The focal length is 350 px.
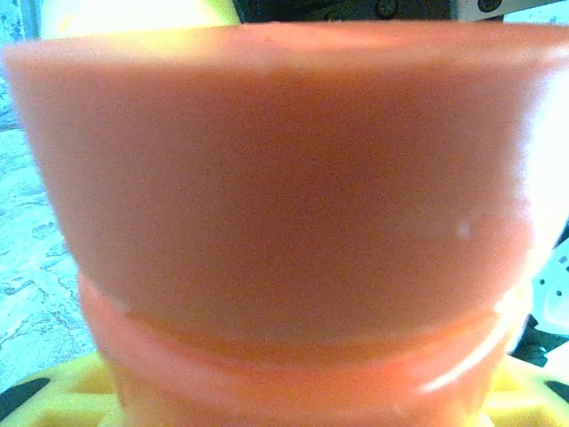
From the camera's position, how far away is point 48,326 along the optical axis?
344 mm

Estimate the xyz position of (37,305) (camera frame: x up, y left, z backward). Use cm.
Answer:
(-9.4, 25.9, -35.6)

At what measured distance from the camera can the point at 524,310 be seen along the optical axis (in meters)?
0.362

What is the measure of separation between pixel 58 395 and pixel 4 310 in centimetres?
37.9

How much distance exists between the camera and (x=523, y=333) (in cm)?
37.0

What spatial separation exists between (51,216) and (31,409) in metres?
0.466

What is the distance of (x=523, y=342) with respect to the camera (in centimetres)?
37.5

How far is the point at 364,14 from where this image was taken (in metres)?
0.102

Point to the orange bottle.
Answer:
(284, 178)

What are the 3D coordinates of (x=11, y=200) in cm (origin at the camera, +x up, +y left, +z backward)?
(1.7, 35.3, -43.8)

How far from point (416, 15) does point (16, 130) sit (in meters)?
0.638

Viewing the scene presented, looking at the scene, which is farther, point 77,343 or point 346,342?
point 77,343

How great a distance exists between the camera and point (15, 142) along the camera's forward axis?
51.5 centimetres

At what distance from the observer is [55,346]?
13.11 inches

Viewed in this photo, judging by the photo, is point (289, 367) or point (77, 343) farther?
point (77, 343)

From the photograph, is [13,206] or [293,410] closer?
[293,410]

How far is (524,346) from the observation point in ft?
1.232
